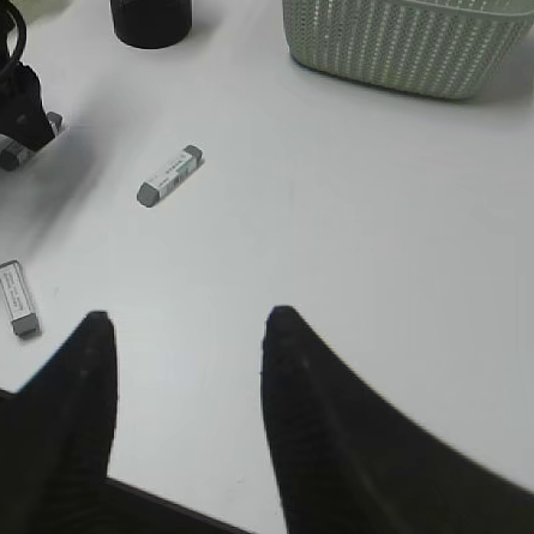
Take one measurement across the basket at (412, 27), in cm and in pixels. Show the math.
Physical span ≈ 18.7 cm
Opposite edges: (286, 34), (527, 34)
Apparent span = 527 - 286 = 241 px
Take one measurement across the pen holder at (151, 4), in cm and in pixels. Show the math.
Physical span ≈ 7.5 cm
Opposite edges: (111, 8), (192, 8)
Apparent span = 192 - 111 = 81 px
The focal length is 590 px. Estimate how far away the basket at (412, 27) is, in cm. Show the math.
Depth = focal length * physical span / apparent span = 590 * 18.7 / 241 = 45.8 cm
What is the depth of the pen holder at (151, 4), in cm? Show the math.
Depth = focal length * physical span / apparent span = 590 * 7.5 / 81 = 54.6 cm
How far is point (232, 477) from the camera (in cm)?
32.0
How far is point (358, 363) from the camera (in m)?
0.358
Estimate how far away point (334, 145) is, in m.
0.471
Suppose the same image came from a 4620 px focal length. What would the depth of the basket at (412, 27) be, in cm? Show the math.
Depth = focal length * physical span / apparent span = 4620 * 18.7 / 241 = 358.5 cm
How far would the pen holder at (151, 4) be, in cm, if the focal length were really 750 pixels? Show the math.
Depth = focal length * physical span / apparent span = 750 * 7.5 / 81 = 69.4 cm
